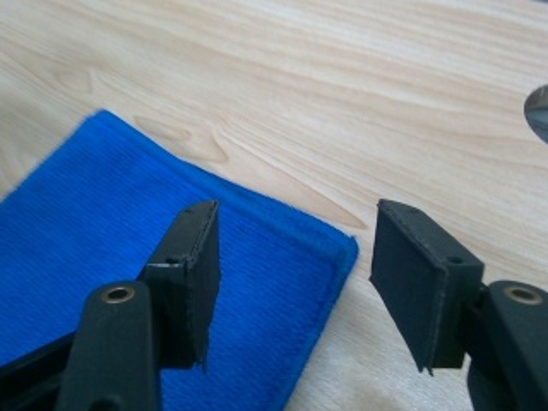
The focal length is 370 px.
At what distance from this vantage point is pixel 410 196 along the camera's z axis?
0.534ft

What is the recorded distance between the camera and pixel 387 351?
0.433 feet

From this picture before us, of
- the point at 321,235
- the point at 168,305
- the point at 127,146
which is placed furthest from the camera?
the point at 127,146

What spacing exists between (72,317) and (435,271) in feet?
0.412

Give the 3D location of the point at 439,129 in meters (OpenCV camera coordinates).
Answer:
(0.079, -0.037, 0.180)

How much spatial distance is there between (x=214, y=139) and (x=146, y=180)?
4.0 centimetres

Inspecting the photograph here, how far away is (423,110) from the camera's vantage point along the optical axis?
0.613ft

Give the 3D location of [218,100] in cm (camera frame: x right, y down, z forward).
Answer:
(-3.0, -5.7, 20.0)

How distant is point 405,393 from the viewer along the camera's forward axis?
125mm

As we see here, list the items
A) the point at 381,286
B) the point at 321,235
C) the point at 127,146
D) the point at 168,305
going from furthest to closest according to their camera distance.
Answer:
the point at 127,146 → the point at 321,235 → the point at 381,286 → the point at 168,305

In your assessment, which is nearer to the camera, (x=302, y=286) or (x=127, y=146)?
(x=302, y=286)

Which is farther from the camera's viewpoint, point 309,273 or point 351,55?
point 351,55

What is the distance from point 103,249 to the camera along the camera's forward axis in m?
0.154

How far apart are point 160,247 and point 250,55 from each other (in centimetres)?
17.1

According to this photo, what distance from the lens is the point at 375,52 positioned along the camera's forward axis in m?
0.211

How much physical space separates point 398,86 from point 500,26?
0.258 ft

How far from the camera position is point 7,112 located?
0.682ft

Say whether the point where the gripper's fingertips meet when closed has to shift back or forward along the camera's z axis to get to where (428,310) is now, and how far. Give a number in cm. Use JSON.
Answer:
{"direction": "back", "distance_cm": 3.9}

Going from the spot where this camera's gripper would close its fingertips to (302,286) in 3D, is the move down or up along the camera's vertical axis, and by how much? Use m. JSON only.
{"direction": "down", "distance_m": 0.025}

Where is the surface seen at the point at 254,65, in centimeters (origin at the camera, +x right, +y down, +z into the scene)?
(-1.1, -8.0, 21.2)

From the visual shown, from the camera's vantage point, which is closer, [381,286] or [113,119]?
[381,286]

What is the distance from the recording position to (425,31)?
0.711ft

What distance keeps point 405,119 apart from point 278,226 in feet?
0.284

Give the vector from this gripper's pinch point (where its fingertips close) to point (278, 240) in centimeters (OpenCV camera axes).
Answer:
(-0.5, 0.8, 4.0)

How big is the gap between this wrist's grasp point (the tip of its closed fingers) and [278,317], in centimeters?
4.3

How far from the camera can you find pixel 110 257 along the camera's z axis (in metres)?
0.149
